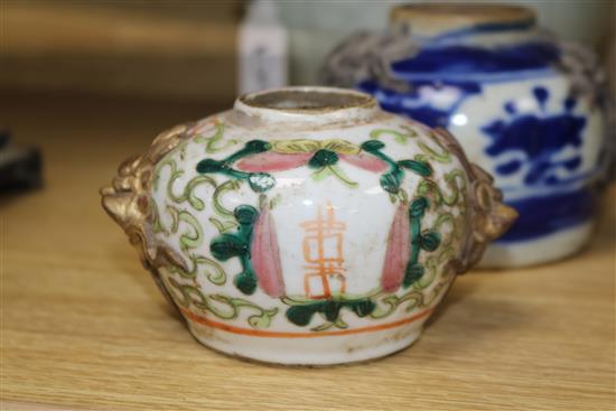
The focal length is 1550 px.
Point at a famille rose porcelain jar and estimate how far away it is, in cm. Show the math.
Position in the image: (306, 225)
Edge pixels: (108, 212), (507, 225)
Size in pixels = sqrt((507 - 108)^2 + (225 - 212)^2) = 399 px
True size: about 12.0 cm
Distance from the camera = focal length * true size / size in pixels = 1550 * 12.0 / 399 = 46.6 cm
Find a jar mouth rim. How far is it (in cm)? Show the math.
Position in the image: (307, 100)
Edge pixels: (238, 100), (375, 100)
Size in pixels = 375 - 238 = 137 px
True size: about 4.5 cm
Distance from the camera = focal length * true size / size in pixels = 1550 * 4.5 / 137 = 50.9 cm
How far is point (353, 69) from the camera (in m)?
0.583
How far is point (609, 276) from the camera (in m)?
0.583
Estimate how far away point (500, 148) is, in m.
0.556
